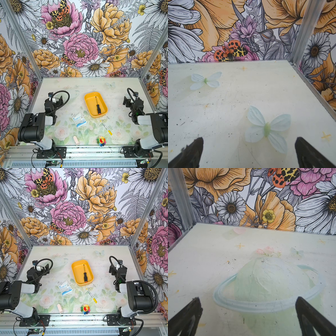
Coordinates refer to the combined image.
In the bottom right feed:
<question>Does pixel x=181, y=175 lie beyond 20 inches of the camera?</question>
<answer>no</answer>
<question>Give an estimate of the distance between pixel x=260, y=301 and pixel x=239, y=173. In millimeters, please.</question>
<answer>distance from pixel x=260, y=301 to pixel x=239, y=173 is roughly 393 millimeters</answer>
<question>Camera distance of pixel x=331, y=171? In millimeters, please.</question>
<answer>In camera coordinates, pixel x=331, y=171 has a depth of 330 millimeters.</answer>
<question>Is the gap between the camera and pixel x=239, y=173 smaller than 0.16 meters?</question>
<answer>no</answer>
